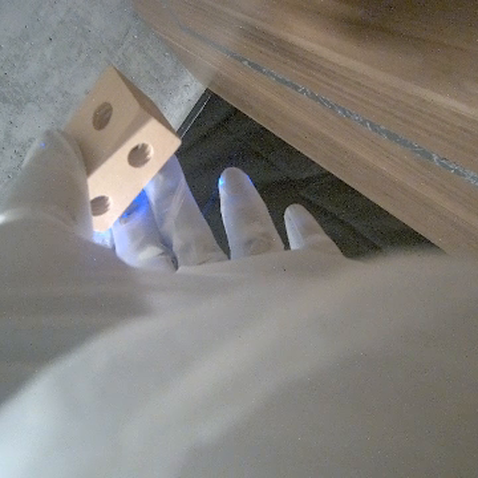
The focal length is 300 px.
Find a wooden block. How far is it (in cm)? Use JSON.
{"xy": [122, 133], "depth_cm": 10.8}
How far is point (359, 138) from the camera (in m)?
0.33
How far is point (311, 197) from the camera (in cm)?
57.6
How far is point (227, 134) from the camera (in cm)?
72.6
